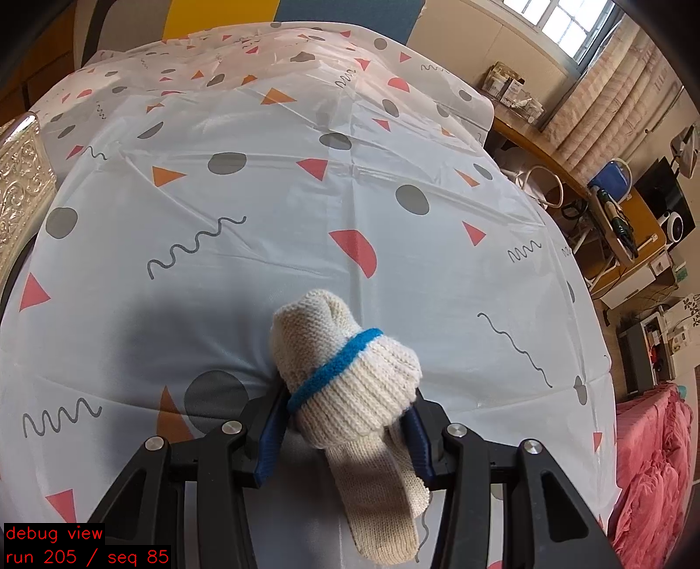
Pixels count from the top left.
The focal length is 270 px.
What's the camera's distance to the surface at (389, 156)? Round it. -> 0.23 metres
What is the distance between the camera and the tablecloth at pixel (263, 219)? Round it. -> 0.16 metres
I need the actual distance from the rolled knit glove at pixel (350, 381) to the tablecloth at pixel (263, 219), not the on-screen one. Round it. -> 0.12 metres
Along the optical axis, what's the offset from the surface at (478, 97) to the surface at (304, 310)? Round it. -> -0.31 metres
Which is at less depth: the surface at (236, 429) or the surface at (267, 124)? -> the surface at (236, 429)
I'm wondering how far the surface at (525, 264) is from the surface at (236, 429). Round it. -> 0.27 metres
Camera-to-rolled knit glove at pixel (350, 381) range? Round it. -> 0.08 metres
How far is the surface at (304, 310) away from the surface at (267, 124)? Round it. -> 0.21 metres
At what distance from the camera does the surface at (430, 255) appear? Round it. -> 0.18 metres
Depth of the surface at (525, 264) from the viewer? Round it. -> 0.22 metres
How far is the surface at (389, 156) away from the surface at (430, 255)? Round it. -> 0.12 metres
